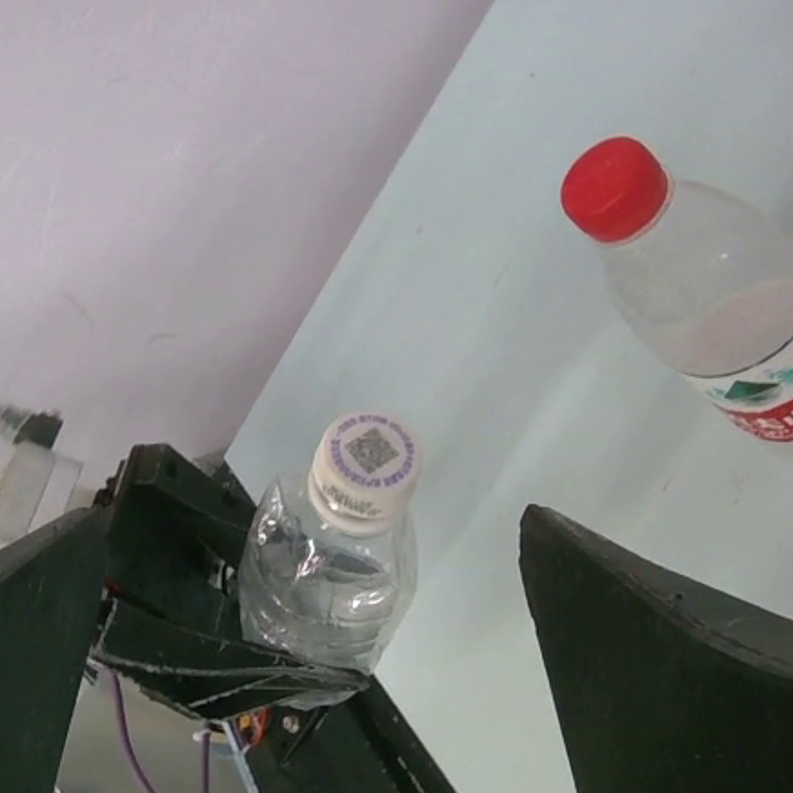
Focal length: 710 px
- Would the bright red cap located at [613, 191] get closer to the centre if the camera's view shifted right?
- Yes
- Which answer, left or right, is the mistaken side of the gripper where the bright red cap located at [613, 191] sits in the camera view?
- Left
